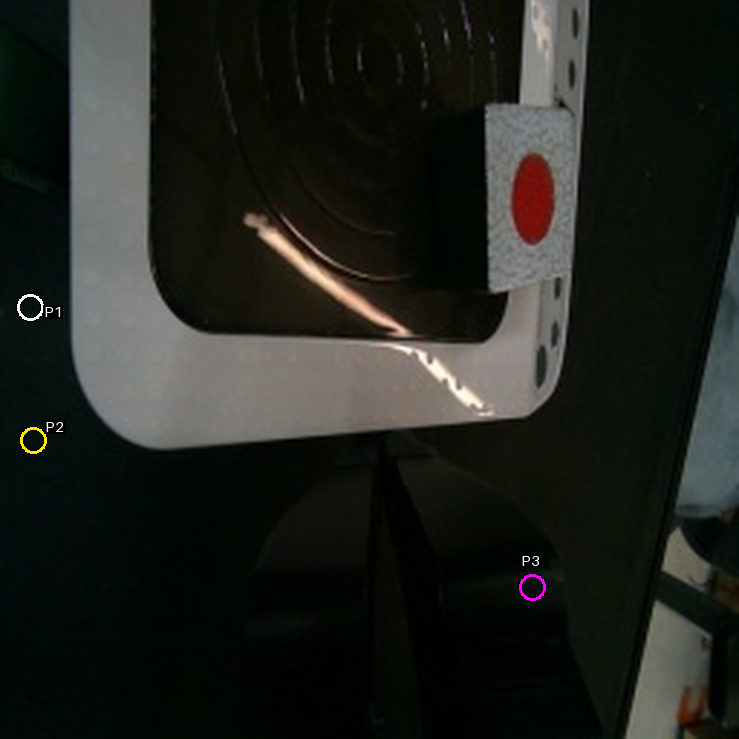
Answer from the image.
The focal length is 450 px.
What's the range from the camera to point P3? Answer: 7.1 cm
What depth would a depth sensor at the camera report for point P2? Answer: 12.9 cm
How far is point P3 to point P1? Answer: 14.0 cm
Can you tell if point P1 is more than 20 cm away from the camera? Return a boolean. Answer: false
